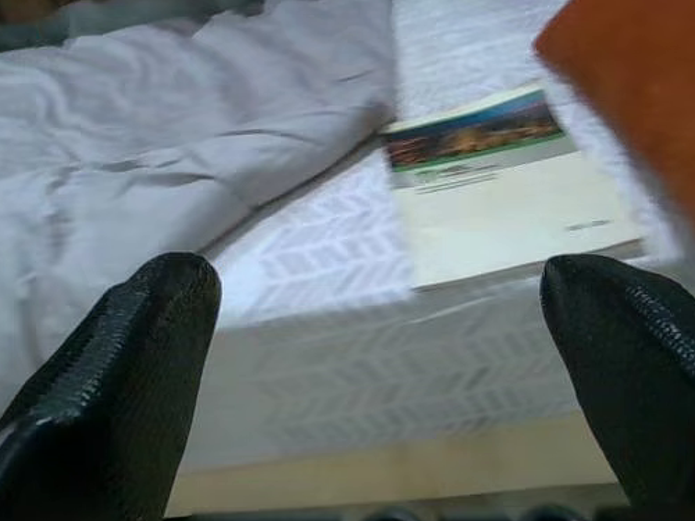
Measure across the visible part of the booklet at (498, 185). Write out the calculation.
Real size ≈ 19.5 cm
Edges: (399, 209), (593, 163)
Size in pixels = √((593 − 399)² + (209 − 163)²) = 199 px
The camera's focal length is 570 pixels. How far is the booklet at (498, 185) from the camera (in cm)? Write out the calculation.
Depth = focal length × real size / size in pixels = 570 × 19.5 / 199 = 55.9 cm
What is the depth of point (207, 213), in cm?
54.8
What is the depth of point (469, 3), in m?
1.00
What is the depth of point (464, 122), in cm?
66.2
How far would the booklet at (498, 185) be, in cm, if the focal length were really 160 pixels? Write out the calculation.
Depth = focal length × real size / size in pixels = 160 × 19.5 / 199 = 15.7 cm
